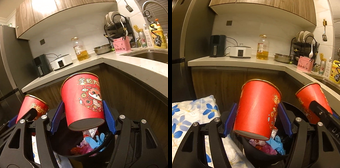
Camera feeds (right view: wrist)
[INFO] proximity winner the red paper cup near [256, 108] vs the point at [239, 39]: the red paper cup near [256, 108]
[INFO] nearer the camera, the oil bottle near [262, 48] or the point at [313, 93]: the point at [313, 93]
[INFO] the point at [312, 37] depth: 73.9 cm
